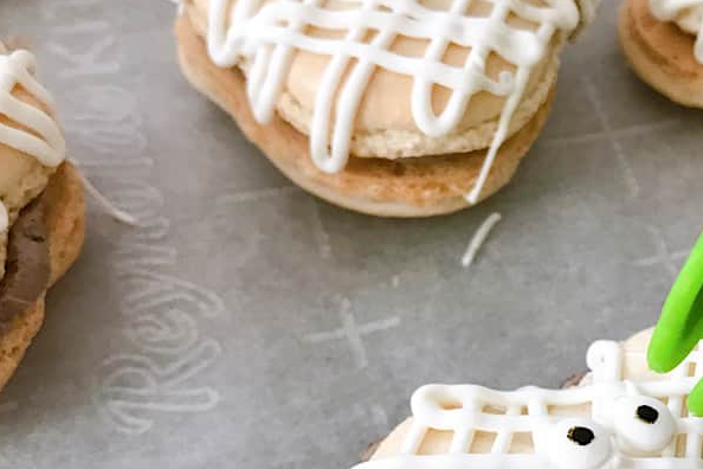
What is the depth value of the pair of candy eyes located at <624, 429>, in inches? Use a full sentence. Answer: Relative to the camera, the pair of candy eyes located at <624, 429> sits at a depth of 7.0 inches.
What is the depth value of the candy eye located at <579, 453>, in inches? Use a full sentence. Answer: Relative to the camera, the candy eye located at <579, 453> sits at a depth of 6.9 inches.
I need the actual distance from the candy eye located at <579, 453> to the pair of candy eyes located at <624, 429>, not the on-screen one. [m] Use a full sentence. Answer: The pair of candy eyes located at <624, 429> lies at a distance from the candy eye located at <579, 453> of about 0.007 metres.
